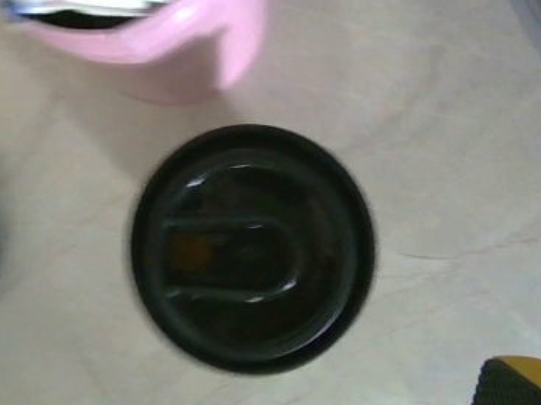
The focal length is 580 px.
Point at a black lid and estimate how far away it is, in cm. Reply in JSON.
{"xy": [254, 245], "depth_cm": 19.6}
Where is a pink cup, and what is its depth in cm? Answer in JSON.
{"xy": [185, 53], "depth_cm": 21.4}
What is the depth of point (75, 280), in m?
0.326
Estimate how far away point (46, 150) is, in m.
0.329
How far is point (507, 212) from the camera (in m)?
0.301
